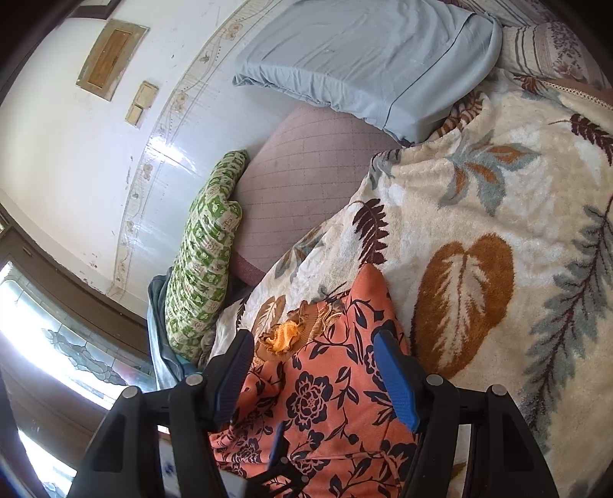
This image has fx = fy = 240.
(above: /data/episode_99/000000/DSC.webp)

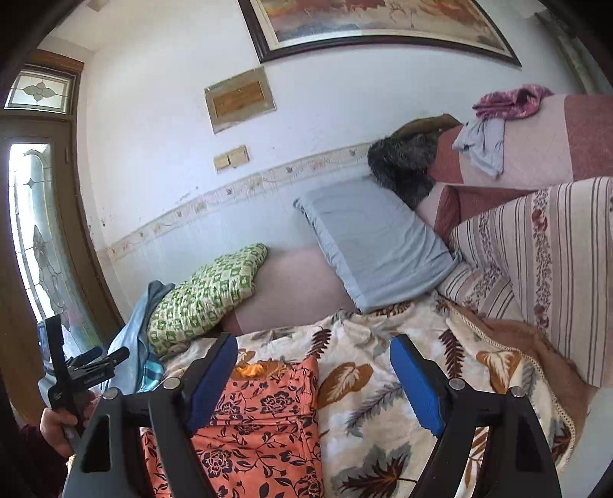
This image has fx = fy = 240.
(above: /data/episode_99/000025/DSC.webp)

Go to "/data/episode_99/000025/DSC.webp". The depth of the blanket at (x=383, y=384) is 45 centimeters.
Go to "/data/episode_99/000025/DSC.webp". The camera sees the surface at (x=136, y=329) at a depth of 70 centimeters.
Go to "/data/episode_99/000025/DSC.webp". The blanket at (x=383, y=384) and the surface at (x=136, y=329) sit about 87 centimeters from each other.
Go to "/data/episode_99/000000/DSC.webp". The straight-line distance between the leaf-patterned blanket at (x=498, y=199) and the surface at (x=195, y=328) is 70 centimeters.
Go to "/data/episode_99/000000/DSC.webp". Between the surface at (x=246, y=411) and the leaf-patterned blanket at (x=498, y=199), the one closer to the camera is the leaf-patterned blanket at (x=498, y=199).
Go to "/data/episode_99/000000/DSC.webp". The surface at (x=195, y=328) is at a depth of 59 centimeters.
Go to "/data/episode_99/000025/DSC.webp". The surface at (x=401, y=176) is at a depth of 85 centimeters.
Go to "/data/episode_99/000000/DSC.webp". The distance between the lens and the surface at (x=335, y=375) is 25 centimeters.
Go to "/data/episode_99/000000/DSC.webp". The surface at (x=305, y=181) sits 46 centimeters from the camera.
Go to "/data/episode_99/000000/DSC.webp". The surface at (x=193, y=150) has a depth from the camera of 67 centimeters.
